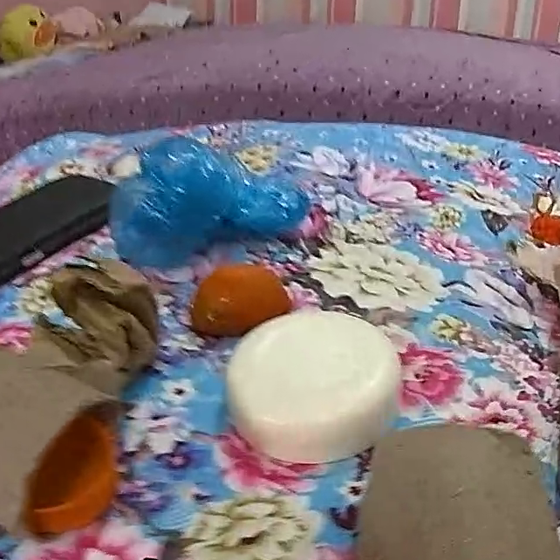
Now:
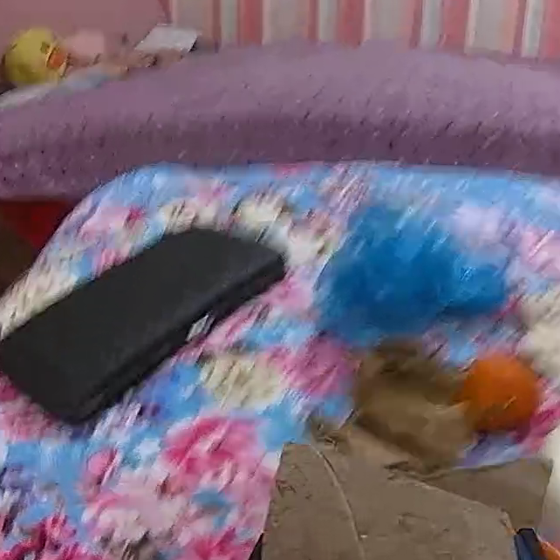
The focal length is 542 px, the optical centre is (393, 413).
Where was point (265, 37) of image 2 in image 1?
[258, 17]
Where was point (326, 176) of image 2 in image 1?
[209, 131]
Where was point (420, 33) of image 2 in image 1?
[411, 14]
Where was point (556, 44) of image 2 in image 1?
[549, 26]
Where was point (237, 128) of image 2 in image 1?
[192, 99]
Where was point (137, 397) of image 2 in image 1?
out of view
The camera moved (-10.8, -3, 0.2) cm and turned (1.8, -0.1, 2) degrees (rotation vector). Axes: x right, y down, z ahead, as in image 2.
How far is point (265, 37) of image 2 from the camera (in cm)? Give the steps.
Match in image 1: (258, 17)
Lens distortion: too large to triangulate
Depth ≈ 224.9 cm
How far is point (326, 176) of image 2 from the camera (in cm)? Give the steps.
Match in image 1: (209, 131)
Lens distortion: too large to triangulate
Depth ≈ 38.2 cm
